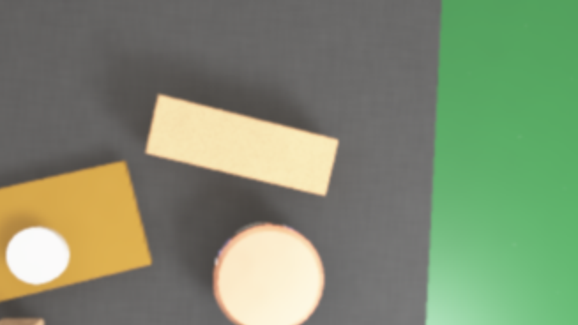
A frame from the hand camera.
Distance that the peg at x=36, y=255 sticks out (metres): 0.009 metres
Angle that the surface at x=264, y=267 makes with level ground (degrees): 0 deg
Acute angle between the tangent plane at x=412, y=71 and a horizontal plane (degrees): 0 deg
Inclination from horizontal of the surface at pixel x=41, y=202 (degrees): 0 deg
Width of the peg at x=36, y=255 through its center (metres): 0.042 metres
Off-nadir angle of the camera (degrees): 6 deg
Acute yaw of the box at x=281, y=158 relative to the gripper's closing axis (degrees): 11 deg
